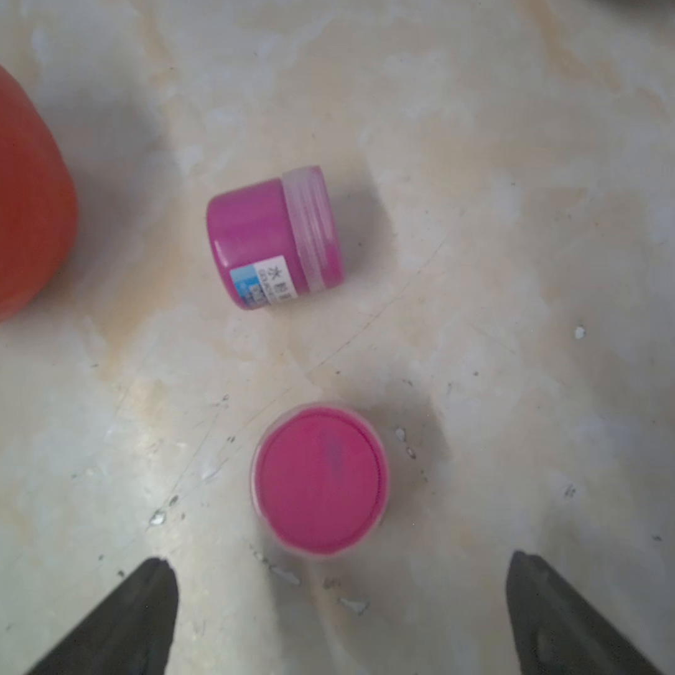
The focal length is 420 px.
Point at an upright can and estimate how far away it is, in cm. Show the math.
Position in the image: (320, 478)
Edge pixels: (262, 519), (380, 442)
Size in the image = sqrt((380 - 262)^2 + (519 - 442)^2) = 141 px
Real size ≈ 3.1 cm
Distance = focal length * real size / size in the image = 420 * 3.1 / 141 = 9.2 cm
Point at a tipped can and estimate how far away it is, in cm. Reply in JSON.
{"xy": [270, 239], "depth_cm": 11.2}
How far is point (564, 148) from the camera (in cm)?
14.2
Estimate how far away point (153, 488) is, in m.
0.131
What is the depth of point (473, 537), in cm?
12.2
